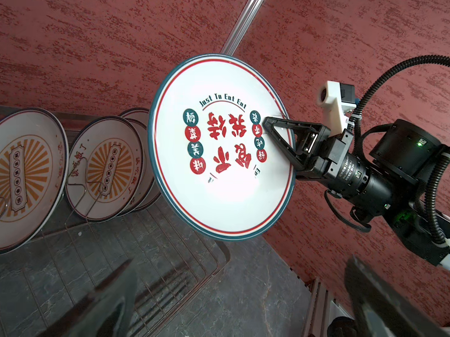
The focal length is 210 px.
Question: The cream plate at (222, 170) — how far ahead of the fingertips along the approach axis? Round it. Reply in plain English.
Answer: The remaining forward travel before the fingers are even with the cream plate at (222, 170) is 6 in.

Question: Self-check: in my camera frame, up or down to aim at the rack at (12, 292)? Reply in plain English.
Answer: In the camera picture, the jaws need to travel toward the rack by going down.

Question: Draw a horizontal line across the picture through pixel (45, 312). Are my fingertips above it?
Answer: Yes.

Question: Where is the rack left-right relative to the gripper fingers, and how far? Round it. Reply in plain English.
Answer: The lateral move that lines the hand up with the rack is 11 in to the left.

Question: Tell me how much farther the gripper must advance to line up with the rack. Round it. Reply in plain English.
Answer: Along the tool axis, the rack sits beyond the tool tip by 4 in.

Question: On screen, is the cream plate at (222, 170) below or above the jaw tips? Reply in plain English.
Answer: In the photo, the cream plate at (222, 170) is above the jaw tips.

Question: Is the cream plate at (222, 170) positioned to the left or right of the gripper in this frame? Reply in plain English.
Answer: The cream plate at (222, 170) is positioned to the gripper's left.

